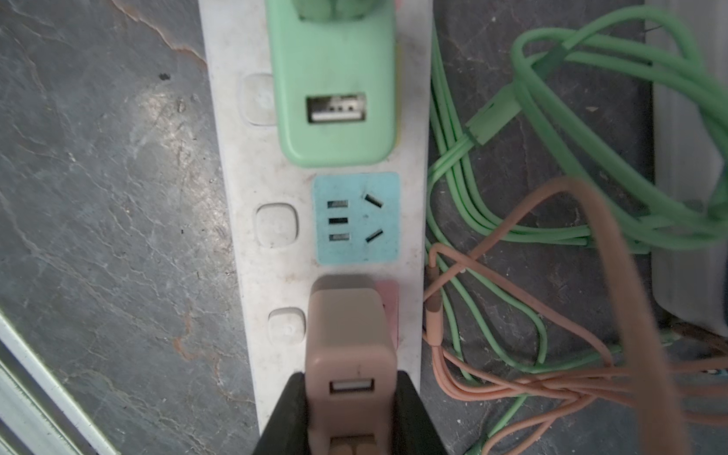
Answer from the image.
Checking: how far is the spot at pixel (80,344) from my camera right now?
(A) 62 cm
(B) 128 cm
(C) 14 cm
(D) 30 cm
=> (C)
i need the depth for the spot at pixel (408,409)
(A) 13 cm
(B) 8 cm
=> (B)
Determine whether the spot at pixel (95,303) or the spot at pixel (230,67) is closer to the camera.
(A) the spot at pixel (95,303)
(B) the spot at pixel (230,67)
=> (B)
